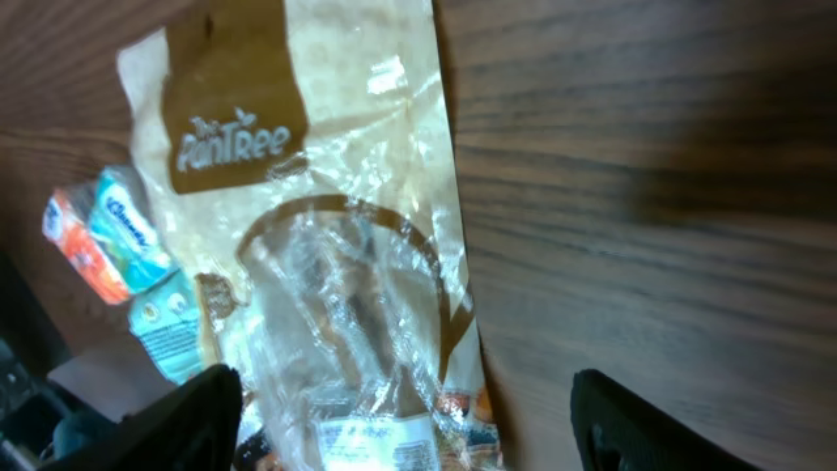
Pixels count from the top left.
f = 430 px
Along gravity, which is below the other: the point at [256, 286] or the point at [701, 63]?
the point at [701, 63]
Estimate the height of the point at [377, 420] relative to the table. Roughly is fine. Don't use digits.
one inch
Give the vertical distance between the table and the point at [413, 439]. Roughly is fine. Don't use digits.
one inch
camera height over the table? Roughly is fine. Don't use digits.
five inches
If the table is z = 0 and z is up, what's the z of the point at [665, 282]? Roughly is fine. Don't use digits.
zero inches
